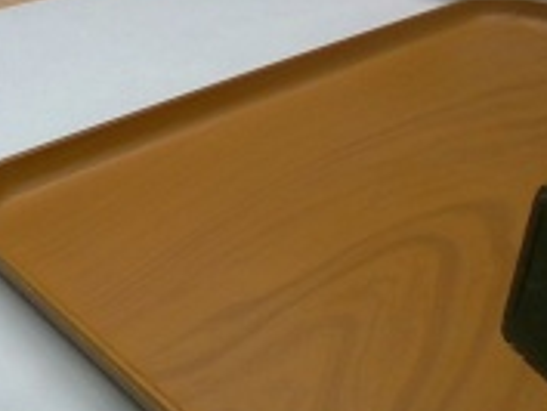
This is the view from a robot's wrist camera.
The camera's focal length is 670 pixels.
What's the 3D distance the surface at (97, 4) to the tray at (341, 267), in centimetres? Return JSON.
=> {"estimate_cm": 32.8}
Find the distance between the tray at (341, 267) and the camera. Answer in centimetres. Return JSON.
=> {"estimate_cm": 21.7}
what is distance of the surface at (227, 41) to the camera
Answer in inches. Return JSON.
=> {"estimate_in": 16.0}
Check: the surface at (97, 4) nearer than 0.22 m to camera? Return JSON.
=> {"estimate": false}
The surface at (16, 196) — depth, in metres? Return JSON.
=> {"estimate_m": 0.233}
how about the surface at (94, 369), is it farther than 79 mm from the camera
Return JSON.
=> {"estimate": true}
